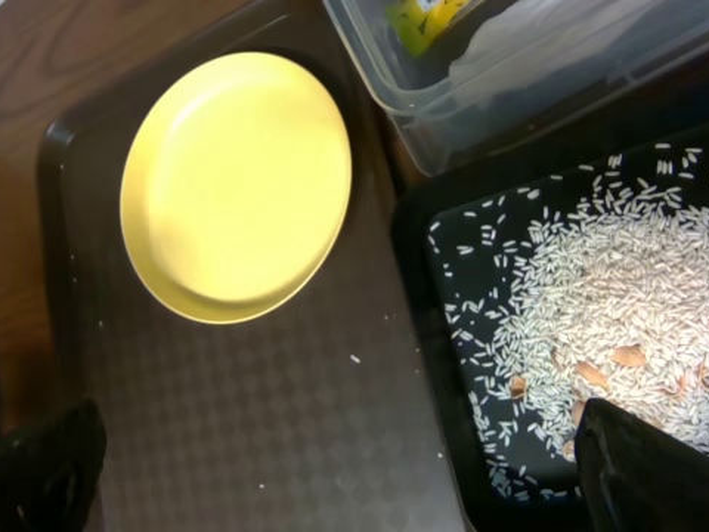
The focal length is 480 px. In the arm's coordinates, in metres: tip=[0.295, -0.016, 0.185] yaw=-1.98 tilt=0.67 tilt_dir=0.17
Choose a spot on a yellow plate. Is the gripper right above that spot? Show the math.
Yellow plate: at (238, 178)
Spot straight below the gripper: (469, 363)
Gap right in the image ≈ -0.153 m
Gap up in the image ≈ 0.122 m
Image right, in the arm's axes = (cos(yaw), sin(yaw)) = (cos(-1.98), sin(-1.98)) = (-0.398, -0.917)
Image up, in the arm's axes = (-sin(yaw), cos(yaw)) = (0.917, -0.398)
Move = gap right × image right + gap up × image up = -0.153 × (-0.398, -0.917) + 0.122 × (0.917, -0.398) = (0.173, 0.092) m
Goal = tip + move = (0.295, -0.016) + (0.173, 0.092) = (0.468, 0.076) m
Distance to move = √(0.173² + 0.092²) = 0.196 m
Lined up (within 0.02 m)? 0.196 ≥ 0.02, so no
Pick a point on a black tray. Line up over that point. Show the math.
Black tray: at (458, 189)
Spot straight below the gripper: (469, 363)
Gap right in the image ≈ -0.004 m
Gap up in the image ≈ 0.099 m
Image right, in the arm's axes = (cos(yaw), sin(yaw)) = (cos(-1.98), sin(-1.98)) = (-0.398, -0.917)
Image up, in the arm's axes = (-sin(yaw), cos(yaw)) = (0.917, -0.398)
Move = gap right × image right + gap up × image up = -0.004 × (-0.398, -0.917) + 0.099 × (0.917, -0.398) = (0.092, -0.036) m
Goal = tip + move = (0.295, -0.016) + (0.092, -0.036) = (0.387, -0.052) m
Distance to move = √(0.092² + (-0.036)²) = 0.099 m
Lined up before the move (within 0.02 m)? 0.099 ≥ 0.02, so no
